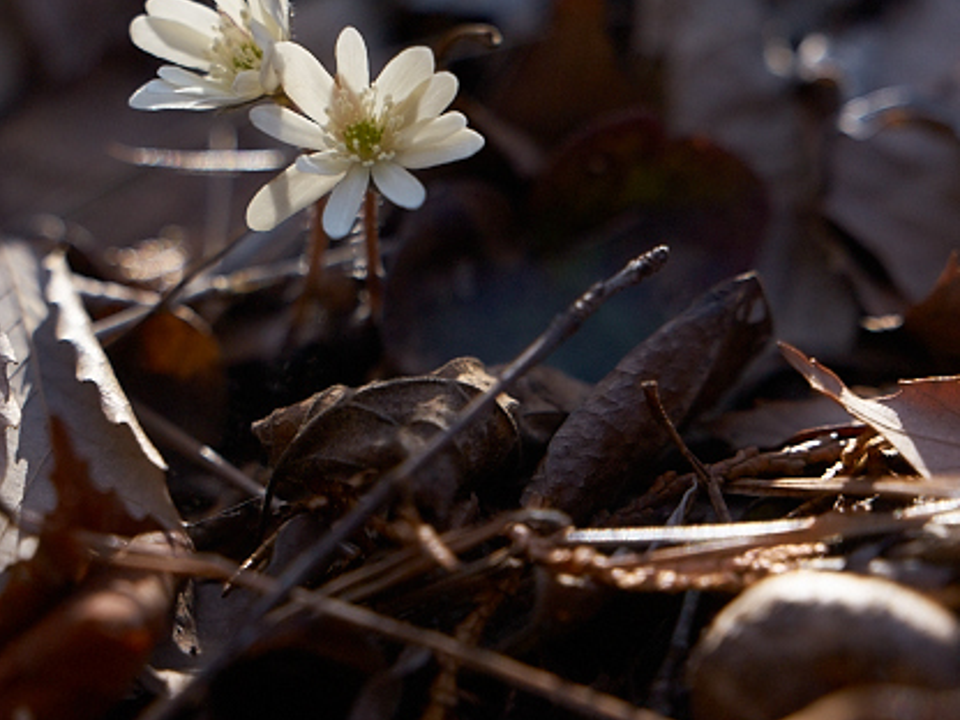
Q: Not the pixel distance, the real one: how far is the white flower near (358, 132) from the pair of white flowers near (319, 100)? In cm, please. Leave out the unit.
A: 0.4
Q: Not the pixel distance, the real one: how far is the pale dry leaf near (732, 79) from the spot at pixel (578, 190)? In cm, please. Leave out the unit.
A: 2.3
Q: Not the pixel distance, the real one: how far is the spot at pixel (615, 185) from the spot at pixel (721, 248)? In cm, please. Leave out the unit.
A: 1.0
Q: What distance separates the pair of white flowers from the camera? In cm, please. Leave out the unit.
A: 12.4
